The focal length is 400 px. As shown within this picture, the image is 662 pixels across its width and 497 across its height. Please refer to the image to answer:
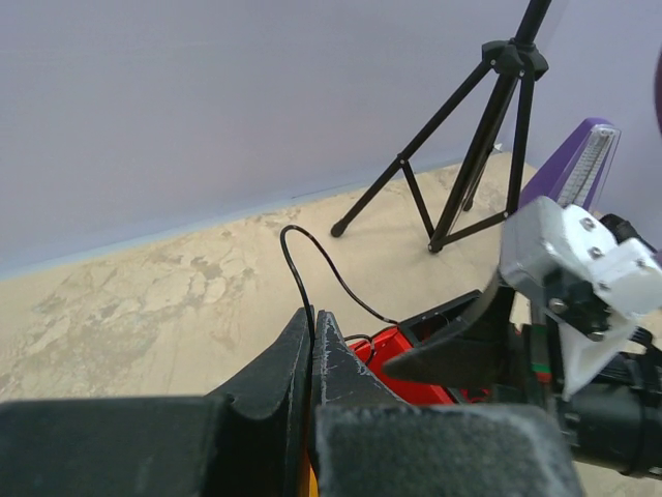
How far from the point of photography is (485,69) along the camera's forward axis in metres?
0.412

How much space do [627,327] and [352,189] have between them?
1.897 ft

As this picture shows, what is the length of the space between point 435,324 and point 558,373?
256 mm

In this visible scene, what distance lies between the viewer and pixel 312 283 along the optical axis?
53.8 centimetres

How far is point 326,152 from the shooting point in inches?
25.99

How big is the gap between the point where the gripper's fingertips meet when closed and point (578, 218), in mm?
115

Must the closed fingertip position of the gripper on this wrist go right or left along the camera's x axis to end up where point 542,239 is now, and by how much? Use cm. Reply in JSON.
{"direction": "right", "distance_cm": 8.6}

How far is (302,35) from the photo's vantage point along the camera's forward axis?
0.518m

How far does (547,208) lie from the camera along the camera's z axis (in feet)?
0.540

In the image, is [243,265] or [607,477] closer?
[607,477]

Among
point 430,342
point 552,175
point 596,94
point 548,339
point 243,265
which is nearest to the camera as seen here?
point 548,339

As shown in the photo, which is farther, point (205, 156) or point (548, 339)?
point (205, 156)

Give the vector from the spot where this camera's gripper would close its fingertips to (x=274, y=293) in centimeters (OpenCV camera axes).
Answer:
(-7.2, 2.9, 36.8)

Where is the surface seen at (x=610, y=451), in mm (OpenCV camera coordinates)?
(125, 91, 182)

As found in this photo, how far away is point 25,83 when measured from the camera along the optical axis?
1.313 feet

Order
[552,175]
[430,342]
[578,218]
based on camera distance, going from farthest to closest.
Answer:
[552,175], [430,342], [578,218]

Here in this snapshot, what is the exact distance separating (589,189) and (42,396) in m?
0.731

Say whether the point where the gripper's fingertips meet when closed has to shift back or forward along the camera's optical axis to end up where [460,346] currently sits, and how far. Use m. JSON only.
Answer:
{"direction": "forward", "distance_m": 0.100}

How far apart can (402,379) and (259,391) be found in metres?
0.230

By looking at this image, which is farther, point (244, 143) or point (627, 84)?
point (627, 84)

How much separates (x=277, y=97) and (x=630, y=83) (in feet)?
1.992

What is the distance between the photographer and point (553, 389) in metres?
0.175

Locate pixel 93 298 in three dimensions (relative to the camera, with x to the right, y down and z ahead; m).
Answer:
(-0.289, 0.055, 0.473)

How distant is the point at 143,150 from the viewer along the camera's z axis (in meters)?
0.502

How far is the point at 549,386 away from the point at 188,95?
48.9 centimetres

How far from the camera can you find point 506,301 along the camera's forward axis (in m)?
0.219

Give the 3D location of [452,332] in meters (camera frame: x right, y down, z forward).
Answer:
(0.071, 0.050, 0.250)
